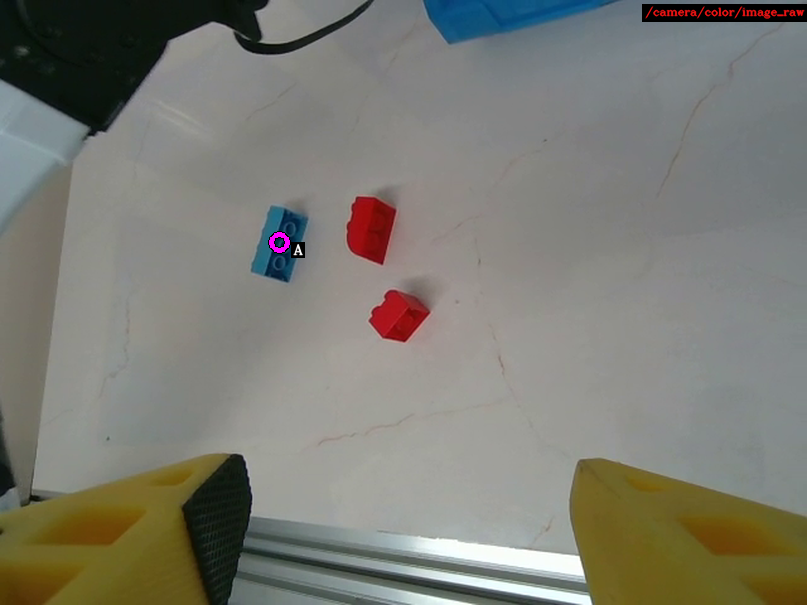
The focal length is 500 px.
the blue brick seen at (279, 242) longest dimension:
63 millimeters
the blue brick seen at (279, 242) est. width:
36 millimeters
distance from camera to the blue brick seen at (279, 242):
445 millimeters
